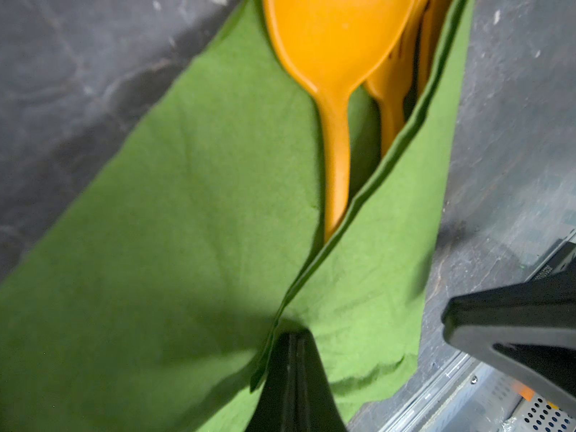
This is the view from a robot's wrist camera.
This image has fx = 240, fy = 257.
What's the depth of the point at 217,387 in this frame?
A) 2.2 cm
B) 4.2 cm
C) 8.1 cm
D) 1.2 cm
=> C
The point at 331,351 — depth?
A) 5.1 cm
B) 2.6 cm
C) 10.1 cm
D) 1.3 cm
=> C
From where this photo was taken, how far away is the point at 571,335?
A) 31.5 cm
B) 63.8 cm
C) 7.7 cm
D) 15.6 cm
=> C
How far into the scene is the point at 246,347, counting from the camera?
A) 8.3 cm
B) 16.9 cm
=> A
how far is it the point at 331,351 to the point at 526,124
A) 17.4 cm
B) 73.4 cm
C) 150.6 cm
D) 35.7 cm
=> A
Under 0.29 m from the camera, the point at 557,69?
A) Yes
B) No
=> A
